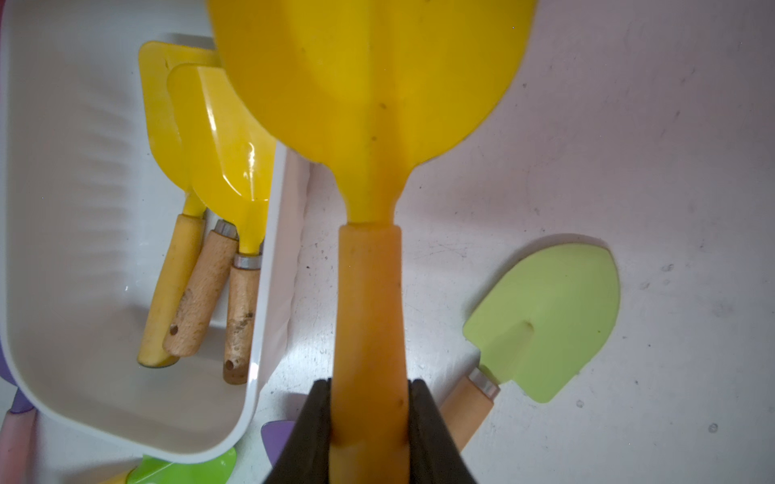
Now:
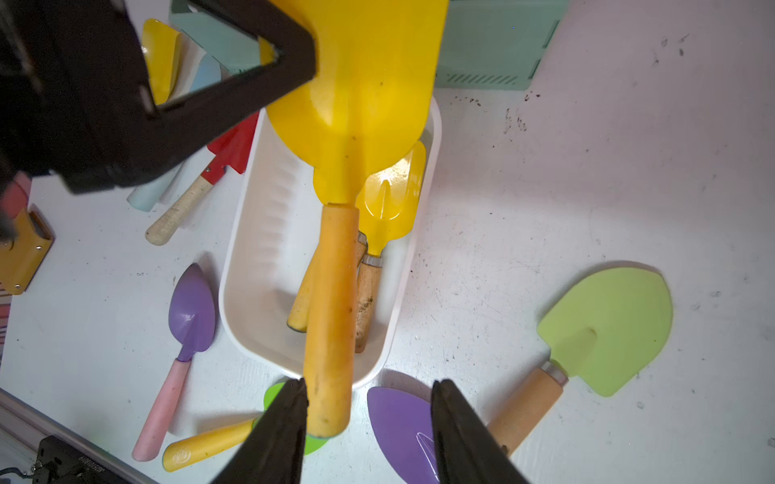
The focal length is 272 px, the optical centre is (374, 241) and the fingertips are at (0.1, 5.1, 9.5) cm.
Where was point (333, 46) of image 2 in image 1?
out of view
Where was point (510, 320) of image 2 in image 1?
[432, 319]
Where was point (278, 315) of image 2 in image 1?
[138, 341]
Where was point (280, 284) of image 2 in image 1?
[136, 297]
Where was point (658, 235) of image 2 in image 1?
[607, 198]
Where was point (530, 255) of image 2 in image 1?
[455, 235]
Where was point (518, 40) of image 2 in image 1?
out of view
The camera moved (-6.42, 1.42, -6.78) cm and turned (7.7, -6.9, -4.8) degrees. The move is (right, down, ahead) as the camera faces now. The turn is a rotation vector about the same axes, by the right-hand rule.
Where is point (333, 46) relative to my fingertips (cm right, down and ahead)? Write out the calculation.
In image 1: out of view, so can't triangulate
Depth by eye ~ 12.2 cm
Right of the camera ~ -1.8 cm
Down from the camera ~ -8.2 cm
Offset = (right, down, depth) - fingertips = (-1.8, -8.2, 12.2) - (0.1, 5.1, 9.5) = (-1.9, -13.3, 2.7) cm
Between the fingers? no
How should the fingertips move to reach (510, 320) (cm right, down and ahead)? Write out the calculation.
In image 1: (432, 319)
Lens distortion: small
Corrected for the turn = (432, 319) rotated by (-7.7, 6.9, 4.8) degrees = (462, 370)
Shift in y = 370 - 320 = 50 px
Pixels from centre = 370 - 241 = 129 px
Depth = (focal length * move down - pixels from centre * move ahead) / shift = (272 * 1.42 - 129 * (-6.78)) / 50 = (386.24 - (-874.62)) / 50 = 1260.86 / 50 = 25.2 cm
Right of the camera ~ 12.6 cm
Down from the camera ~ 6.9 cm
Offset = (right, down, depth) - fingertips = (12.6, 6.9, 25.2) - (0.1, 5.1, 9.5) = (12.5, 1.8, 15.7) cm
Between the fingers? no
